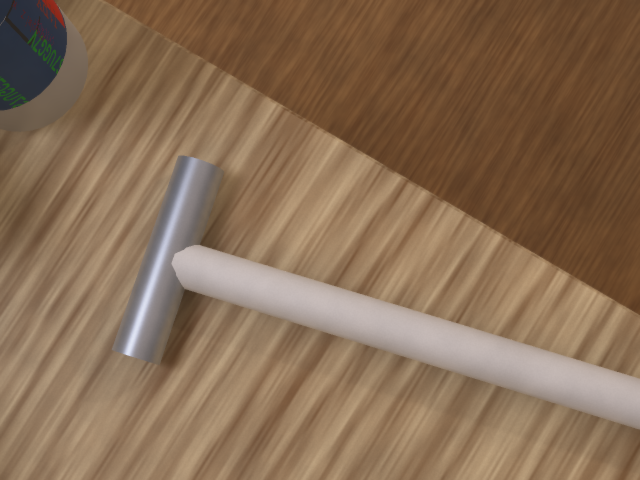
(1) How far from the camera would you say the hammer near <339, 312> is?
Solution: 552 millimeters.
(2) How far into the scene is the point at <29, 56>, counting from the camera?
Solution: 534 millimeters.
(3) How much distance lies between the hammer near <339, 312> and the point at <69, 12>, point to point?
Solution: 239 millimeters.
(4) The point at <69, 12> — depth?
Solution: 620 millimeters.
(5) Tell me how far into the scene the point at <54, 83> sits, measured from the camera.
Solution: 574 millimeters.
